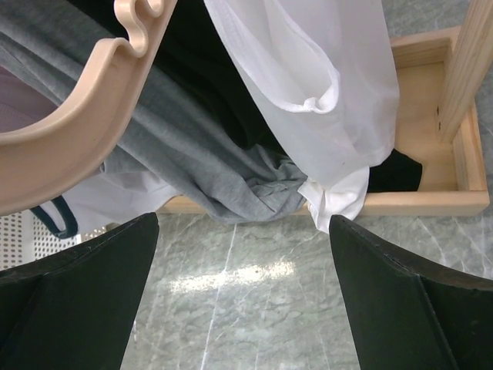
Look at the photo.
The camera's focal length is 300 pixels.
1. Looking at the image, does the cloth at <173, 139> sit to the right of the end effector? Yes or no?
No.
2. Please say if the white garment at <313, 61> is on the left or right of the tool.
Right.
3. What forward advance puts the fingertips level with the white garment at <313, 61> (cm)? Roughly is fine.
7 cm.
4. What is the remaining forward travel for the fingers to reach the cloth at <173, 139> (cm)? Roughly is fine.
14 cm.
